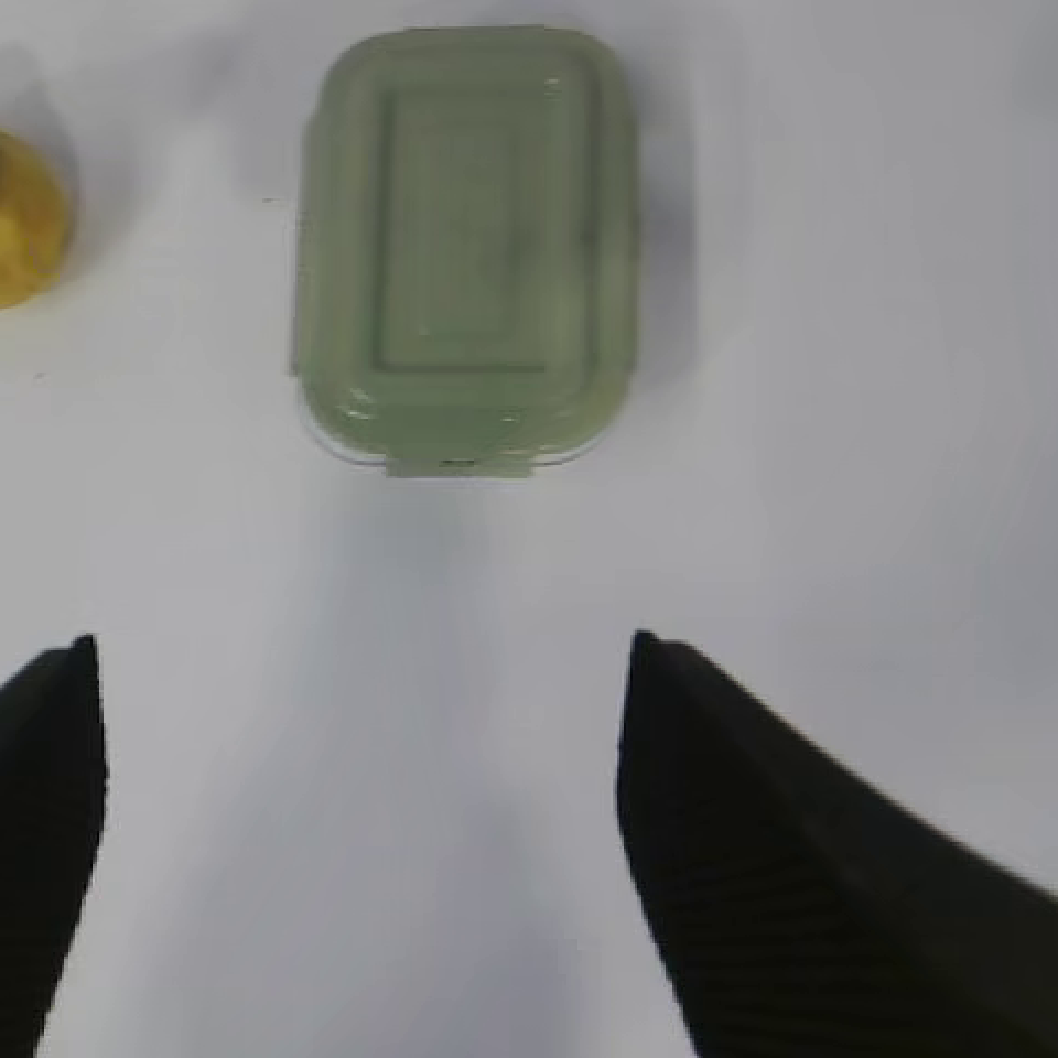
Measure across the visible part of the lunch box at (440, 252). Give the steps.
Actual span ~ 10.7 cm
Edges: (296, 252), (640, 252)
Span in the image = 640 - 296 = 344 px
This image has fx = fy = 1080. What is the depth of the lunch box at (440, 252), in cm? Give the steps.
Distance = focal length * actual span / span in the image = 1080 * 10.7 / 344 = 33.6 cm
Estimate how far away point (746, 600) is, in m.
0.36
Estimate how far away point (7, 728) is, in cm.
9.5
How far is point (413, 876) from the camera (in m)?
0.36
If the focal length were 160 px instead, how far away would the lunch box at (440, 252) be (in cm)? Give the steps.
Distance = focal length * actual span / span in the image = 160 * 10.7 / 344 = 5.0 cm
